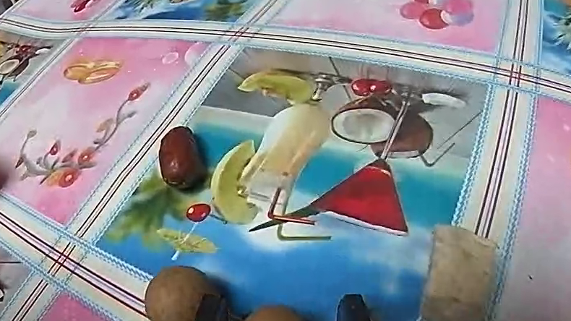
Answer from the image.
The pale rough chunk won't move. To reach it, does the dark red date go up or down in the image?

down

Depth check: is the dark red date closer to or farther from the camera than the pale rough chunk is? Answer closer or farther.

farther

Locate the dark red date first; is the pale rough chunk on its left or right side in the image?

right

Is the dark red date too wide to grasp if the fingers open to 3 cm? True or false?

false

